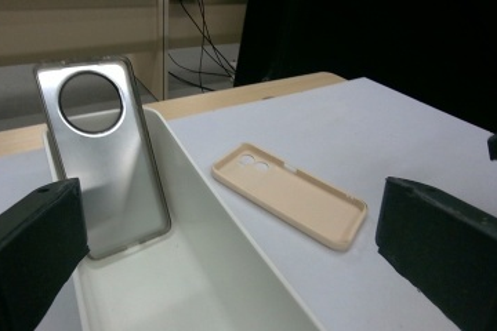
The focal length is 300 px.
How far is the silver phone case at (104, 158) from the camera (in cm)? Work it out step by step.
True size: about 15.8 cm
Endpoints: (81, 63), (126, 247)
Size in the image = sqrt((126 - 81)^2 + (247 - 63)^2) = 189 px
Depth = focal length * true size / size in the image = 300 * 15.8 / 189 = 25.1 cm
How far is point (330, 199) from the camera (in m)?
0.339
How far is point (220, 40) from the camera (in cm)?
180.4
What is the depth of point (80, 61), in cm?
24.2
